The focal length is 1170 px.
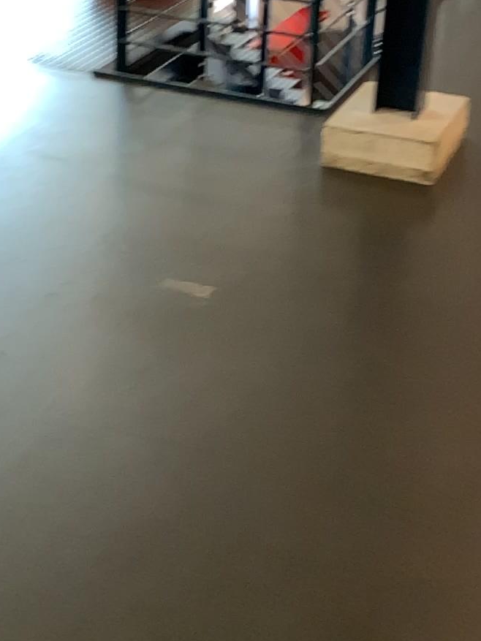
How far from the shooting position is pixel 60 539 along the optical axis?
228 centimetres

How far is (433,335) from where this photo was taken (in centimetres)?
300

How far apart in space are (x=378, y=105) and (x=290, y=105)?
49 centimetres

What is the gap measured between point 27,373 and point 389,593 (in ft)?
3.35

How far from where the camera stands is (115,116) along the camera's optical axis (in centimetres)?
422

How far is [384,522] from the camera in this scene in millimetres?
2365

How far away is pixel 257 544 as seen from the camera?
2.29 m

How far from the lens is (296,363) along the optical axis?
2862mm

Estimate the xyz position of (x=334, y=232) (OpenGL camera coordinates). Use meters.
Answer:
(0.28, 0.27, -3.49)

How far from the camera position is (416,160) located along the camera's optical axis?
149 inches

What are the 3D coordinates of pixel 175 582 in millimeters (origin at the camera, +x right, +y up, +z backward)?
(-119, -473, -2193)

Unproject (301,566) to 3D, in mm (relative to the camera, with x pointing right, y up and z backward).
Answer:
(113, -453, -2248)

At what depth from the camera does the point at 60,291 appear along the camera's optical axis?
310 cm

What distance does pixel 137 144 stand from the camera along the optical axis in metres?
4.01
